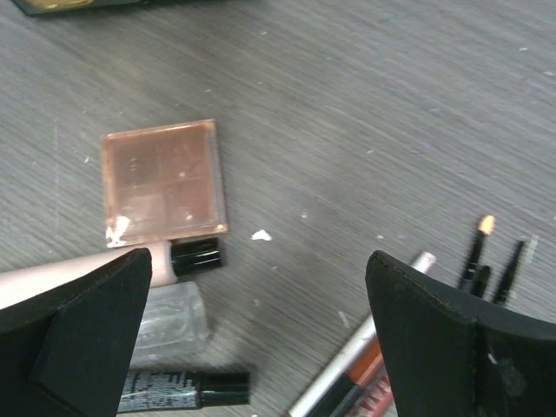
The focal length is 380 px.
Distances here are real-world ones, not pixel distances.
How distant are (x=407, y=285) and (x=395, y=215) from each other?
0.383 feet

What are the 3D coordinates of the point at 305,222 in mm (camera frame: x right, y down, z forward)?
(16, 8, 217)

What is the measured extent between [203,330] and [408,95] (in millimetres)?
184

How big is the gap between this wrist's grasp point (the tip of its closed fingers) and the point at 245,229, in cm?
6.9

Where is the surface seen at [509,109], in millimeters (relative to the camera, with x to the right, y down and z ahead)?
(140, -60, 233)

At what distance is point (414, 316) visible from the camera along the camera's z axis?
103 millimetres

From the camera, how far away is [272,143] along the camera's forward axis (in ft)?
0.744

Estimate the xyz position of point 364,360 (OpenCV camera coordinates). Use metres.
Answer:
(0.045, 0.079, 0.196)

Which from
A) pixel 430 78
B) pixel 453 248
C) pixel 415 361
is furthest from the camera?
pixel 430 78

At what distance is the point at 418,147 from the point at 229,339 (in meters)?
0.156

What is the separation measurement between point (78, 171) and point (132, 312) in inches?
5.18

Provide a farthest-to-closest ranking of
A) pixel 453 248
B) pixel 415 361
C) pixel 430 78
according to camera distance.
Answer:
pixel 430 78, pixel 453 248, pixel 415 361

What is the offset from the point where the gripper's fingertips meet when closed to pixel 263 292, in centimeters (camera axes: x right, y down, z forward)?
(0.1, 2.7, 6.0)

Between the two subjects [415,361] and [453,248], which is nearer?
[415,361]

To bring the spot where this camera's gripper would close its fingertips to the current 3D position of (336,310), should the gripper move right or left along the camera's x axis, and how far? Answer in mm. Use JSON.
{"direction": "right", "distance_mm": 41}

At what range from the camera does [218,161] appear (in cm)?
22.1

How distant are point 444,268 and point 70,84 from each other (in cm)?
25.2

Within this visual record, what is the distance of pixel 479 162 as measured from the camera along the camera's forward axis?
226 mm

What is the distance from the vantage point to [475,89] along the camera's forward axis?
0.235 m

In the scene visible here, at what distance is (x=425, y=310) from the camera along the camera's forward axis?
9.7 cm

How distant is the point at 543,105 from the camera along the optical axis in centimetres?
23.3

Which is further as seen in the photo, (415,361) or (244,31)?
(244,31)

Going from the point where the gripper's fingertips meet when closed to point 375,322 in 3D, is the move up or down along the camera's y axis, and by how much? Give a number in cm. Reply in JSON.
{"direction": "down", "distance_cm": 2.2}

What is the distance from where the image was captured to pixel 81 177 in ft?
0.727

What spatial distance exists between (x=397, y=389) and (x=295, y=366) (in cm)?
9.3

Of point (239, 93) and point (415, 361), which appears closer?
point (415, 361)

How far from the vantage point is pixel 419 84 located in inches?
9.27
